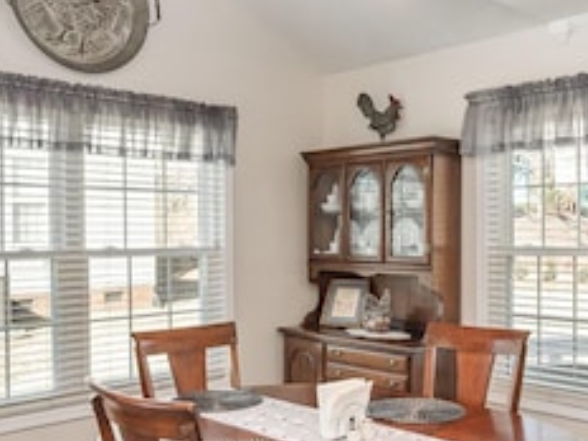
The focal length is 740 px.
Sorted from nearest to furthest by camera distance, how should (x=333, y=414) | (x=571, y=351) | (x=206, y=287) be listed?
(x=333, y=414) → (x=571, y=351) → (x=206, y=287)

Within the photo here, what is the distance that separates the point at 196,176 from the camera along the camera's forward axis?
442cm

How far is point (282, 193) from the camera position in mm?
4732

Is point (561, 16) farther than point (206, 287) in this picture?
No

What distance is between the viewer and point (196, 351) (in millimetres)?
3102

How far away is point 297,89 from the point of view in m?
4.82

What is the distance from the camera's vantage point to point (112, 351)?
4.02 m

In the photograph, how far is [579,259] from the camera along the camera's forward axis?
363 centimetres

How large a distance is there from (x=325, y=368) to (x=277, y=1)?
7.03ft

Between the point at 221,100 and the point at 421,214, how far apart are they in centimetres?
136

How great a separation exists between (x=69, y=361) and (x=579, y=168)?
2.75 meters

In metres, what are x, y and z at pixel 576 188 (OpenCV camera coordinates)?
(1.42, -0.16, 3.64)

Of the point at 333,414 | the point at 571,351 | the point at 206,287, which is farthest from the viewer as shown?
the point at 206,287

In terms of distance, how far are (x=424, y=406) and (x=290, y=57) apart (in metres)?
2.78

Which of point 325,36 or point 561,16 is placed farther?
point 325,36

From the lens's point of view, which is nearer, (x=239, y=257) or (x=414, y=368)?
(x=414, y=368)

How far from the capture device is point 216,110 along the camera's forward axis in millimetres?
4337

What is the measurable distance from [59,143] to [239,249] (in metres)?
1.25

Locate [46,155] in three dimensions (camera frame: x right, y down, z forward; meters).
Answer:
(-1.21, -0.31, 3.80)

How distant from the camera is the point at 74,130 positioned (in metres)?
3.80

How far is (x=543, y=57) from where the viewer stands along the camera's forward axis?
3.80m

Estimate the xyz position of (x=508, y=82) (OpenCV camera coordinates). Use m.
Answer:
(1.16, -0.74, 3.95)

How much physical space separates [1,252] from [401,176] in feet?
6.91
